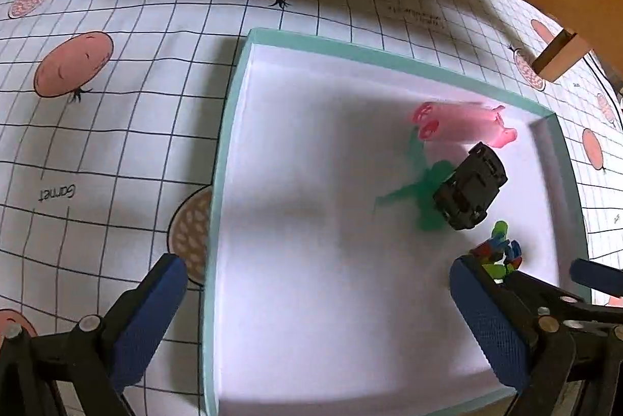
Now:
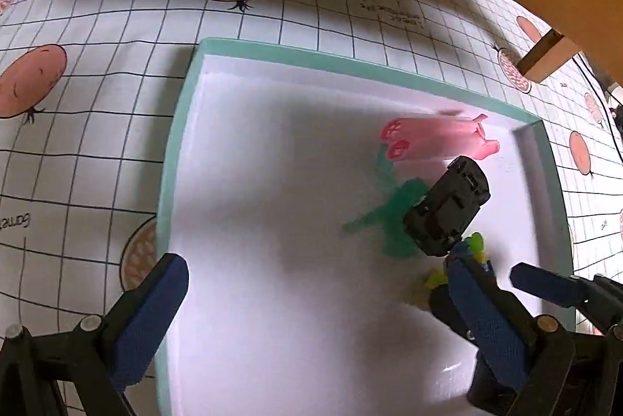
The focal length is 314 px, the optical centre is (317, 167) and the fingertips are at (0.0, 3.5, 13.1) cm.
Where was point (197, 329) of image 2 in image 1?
[239, 296]
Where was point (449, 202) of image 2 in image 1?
[473, 180]
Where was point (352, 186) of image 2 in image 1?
[386, 164]
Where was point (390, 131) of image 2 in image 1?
[421, 115]
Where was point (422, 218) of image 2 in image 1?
[450, 191]
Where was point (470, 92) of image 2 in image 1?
[489, 85]
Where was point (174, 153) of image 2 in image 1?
[227, 130]
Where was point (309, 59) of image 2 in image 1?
[346, 51]
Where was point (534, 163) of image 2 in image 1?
[549, 155]
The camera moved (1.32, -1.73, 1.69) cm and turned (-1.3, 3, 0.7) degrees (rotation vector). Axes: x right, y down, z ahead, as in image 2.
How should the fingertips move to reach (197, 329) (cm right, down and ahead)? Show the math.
In image 1: (239, 296)
Lens distortion: too large to triangulate
Depth ≈ 13.1 cm
Right of the camera ≈ -5.9 cm
Down from the camera ≈ 7.9 cm
Offset = (right, down, depth) − fingertips = (-5.9, 7.9, 13.1) − (0.0, 3.5, 13.1) = (-5.9, 4.4, 0.0) cm
Would closing now pinch that exact spot? no
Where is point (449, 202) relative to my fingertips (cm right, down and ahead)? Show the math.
In image 1: (473, 180)
Lens distortion: noticeable, but triangulation still works here
With the camera's turn undone = (473, 180) rotated by (1.3, -3, -0.7) degrees = (453, 171)
Parallax in y = 171 − 202 = -31 px
Pixels from centre = 171 − 167 = 4 px
Depth = (focal length × move down − pixels from centre × move ahead) / parallax = (314 × (-1.73) − 4 × 1.69) / (-31) = (-543.22 − 6.76) / (-31) = -549.98 / (-31) = 17.7 cm
Right of the camera ≈ 8.0 cm
Down from the camera ≈ 2.1 cm
Offset = (right, down, depth) − fingertips = (8.0, 2.1, 17.7) − (0.0, 3.5, 13.1) = (8.0, -1.4, 4.6) cm
Would closing now pinch that exact spot? no
